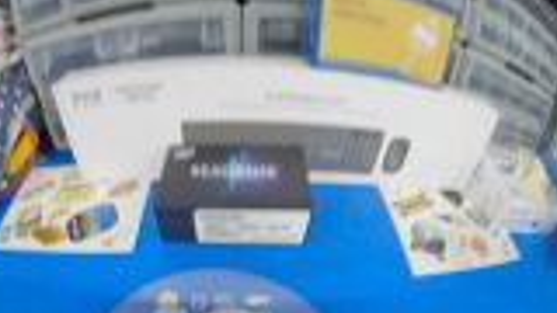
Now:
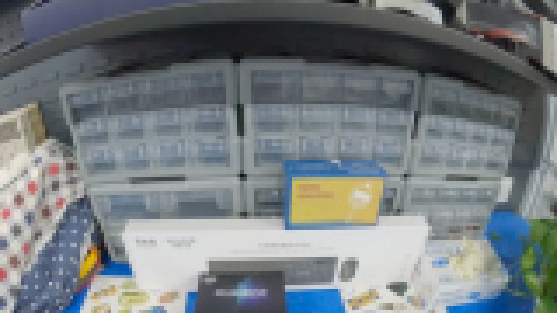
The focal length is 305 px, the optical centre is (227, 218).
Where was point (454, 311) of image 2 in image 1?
[517, 239]
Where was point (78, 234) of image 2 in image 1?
[6, 109]
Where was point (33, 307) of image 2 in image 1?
out of view
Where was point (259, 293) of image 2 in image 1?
[264, 174]
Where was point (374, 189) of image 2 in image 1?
[441, 30]
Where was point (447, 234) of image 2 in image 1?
[502, 141]
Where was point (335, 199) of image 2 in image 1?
[390, 31]
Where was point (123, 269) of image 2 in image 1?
[67, 157]
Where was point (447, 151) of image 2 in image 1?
[506, 30]
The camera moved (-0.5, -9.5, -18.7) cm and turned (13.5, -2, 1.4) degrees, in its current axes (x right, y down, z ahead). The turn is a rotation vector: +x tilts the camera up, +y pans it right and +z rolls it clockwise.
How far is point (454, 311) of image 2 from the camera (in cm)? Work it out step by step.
In image 1: (517, 239)
Lens distortion: too large to triangulate
Depth by eye ≈ 43.4 cm
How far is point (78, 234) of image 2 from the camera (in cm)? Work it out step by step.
In image 1: (6, 109)
Lens distortion: too large to triangulate
Depth by eye ≈ 53.0 cm
